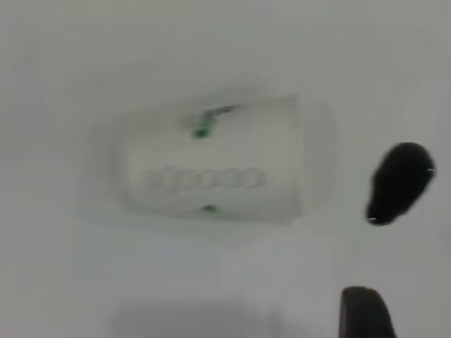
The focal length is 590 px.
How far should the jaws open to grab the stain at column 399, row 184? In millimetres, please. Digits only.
38
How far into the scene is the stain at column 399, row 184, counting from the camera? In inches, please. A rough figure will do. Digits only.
18
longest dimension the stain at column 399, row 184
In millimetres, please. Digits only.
75
